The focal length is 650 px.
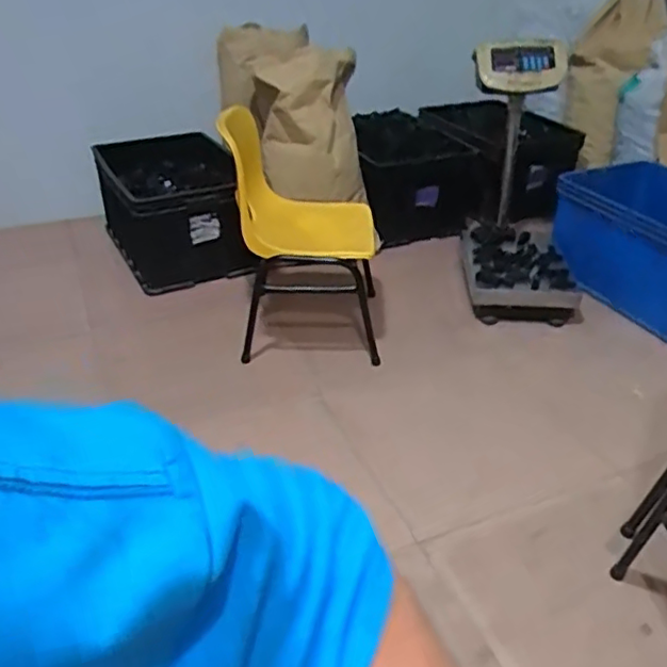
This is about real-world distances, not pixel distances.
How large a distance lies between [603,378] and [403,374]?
1.676ft

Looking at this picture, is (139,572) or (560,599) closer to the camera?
(139,572)

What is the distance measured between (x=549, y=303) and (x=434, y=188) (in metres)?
0.658

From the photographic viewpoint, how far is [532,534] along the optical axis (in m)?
1.254

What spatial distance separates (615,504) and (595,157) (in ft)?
5.718

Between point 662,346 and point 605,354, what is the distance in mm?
153

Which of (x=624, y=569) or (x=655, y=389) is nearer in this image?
(x=624, y=569)

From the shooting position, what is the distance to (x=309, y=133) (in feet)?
6.720

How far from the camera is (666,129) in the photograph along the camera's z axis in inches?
90.87

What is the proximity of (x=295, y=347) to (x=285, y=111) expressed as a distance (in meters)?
0.730

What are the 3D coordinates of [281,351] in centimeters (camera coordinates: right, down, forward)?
(-14.4, 4.9, 181.6)

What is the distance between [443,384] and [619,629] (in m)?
0.694

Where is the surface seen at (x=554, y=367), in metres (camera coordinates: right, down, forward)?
(0.586, 0.089, 1.729)

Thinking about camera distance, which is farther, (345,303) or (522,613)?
(345,303)

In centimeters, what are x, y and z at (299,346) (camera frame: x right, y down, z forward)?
(-9.3, 3.7, 181.4)

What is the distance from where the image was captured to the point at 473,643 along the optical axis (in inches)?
42.42

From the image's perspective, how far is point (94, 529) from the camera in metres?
0.168

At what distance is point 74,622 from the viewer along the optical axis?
14.8cm

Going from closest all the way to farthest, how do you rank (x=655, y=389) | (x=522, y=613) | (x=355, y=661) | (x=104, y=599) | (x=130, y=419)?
(x=104, y=599) → (x=130, y=419) → (x=355, y=661) → (x=522, y=613) → (x=655, y=389)

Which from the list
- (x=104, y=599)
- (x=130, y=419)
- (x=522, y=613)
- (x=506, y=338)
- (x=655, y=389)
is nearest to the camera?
(x=104, y=599)

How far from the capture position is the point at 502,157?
2.301 m

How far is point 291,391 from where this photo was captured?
5.316ft

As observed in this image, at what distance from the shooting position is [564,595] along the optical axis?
3.803 ft
